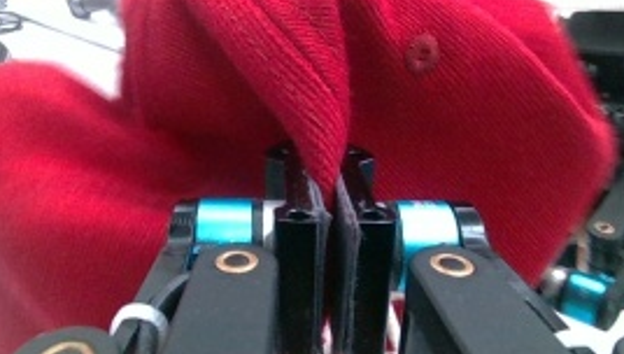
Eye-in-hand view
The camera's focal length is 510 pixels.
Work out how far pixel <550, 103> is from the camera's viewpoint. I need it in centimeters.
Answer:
11.9 cm
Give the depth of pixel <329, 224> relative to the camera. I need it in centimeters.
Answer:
8.8 cm
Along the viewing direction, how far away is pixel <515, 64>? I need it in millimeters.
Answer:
106 mm
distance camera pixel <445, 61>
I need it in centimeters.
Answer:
10.9 cm
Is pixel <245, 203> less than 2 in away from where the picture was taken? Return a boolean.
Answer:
false
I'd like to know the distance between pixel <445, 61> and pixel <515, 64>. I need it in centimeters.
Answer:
1.4 cm
